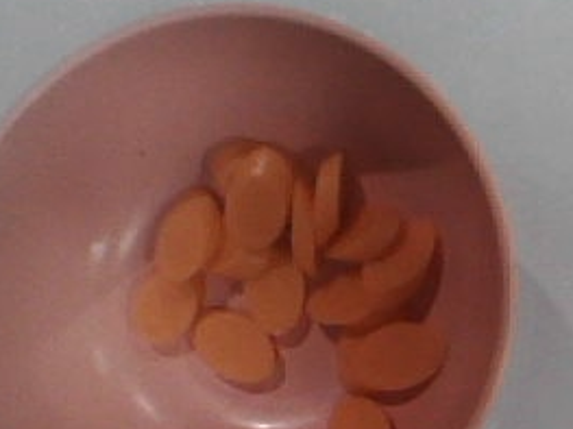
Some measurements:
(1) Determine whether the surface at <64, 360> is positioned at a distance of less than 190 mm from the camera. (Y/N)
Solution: N
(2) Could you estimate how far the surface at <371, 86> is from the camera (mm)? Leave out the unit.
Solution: 263
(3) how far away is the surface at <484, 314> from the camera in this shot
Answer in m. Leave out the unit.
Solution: 0.249
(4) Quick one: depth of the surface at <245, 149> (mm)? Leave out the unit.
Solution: 297
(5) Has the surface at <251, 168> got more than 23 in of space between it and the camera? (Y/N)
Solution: N
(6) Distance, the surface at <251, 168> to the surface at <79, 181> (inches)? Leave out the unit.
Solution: 1.8
